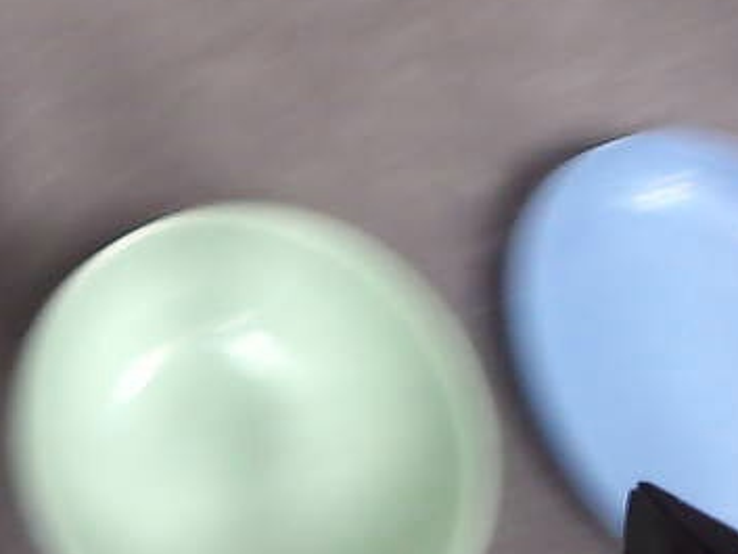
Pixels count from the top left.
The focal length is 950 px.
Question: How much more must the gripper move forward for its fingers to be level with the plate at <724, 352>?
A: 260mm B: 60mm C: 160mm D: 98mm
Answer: A

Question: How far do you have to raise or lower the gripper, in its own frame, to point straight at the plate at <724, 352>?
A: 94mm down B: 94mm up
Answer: A

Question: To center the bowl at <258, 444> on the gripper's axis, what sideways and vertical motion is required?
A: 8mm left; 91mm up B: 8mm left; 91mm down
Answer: B

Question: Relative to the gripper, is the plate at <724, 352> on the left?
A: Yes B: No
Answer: B

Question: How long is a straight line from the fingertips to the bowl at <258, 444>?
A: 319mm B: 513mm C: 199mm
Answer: C

